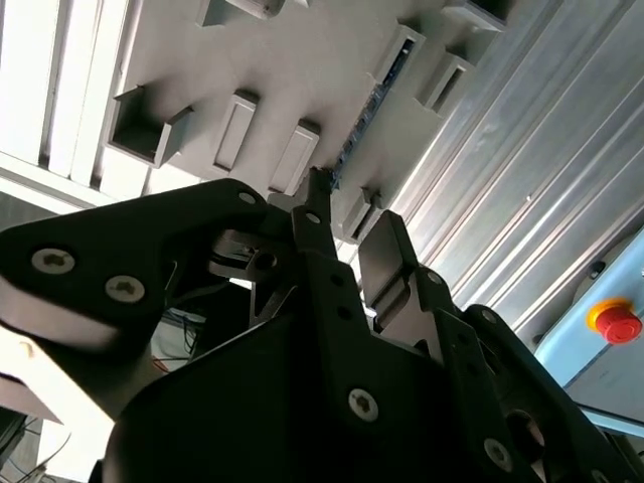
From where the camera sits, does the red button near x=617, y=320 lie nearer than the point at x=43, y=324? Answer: no
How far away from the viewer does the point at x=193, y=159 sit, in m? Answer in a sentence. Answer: The distance from the camera to the point at x=193, y=159 is 0.300 m.
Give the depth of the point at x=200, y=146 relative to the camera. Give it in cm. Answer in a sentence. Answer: Looking through the camera, the point at x=200, y=146 is about 29.4 cm away.
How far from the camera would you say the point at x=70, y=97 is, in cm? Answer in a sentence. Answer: The z-distance from the camera to the point at x=70, y=97 is 28.3 cm.
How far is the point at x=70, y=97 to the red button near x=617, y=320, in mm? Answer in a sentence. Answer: The straight-line distance between the point at x=70, y=97 and the red button near x=617, y=320 is 443 mm.
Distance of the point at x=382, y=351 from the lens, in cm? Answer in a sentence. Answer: From the lens, the point at x=382, y=351 is about 8.4 cm away.
